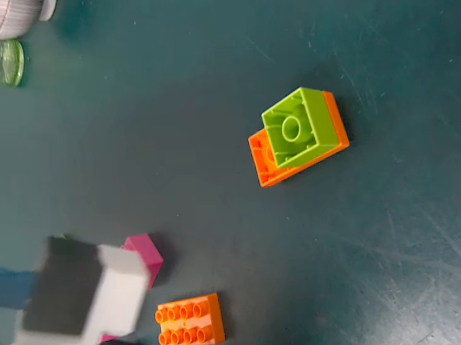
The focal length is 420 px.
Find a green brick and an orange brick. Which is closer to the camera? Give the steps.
Green brick: at (299, 125), depth ≈ 23.0 cm
Orange brick: at (191, 319), depth ≈ 31.4 cm
Depths: 23.0 < 31.4
Closer: green brick
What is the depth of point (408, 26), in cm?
22.5
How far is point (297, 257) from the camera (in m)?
0.264
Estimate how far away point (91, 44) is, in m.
0.452
